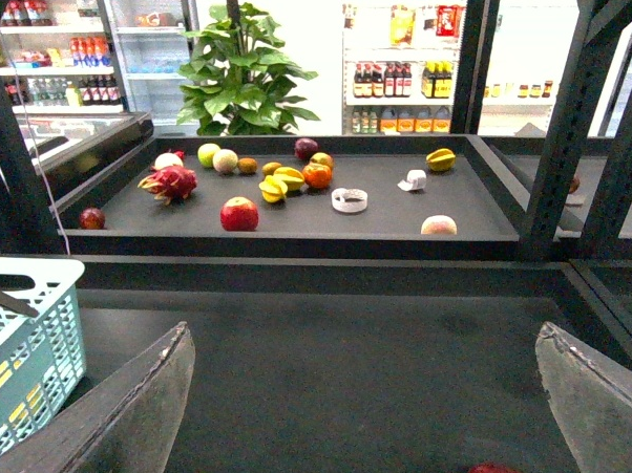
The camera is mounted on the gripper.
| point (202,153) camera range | 141.2cm |
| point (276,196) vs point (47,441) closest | point (47,441) |
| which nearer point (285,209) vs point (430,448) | point (430,448) |
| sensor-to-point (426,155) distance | 146.4cm |
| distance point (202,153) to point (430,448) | 116.4cm |
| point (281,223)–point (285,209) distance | 8.1cm |
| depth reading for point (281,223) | 107.3cm |
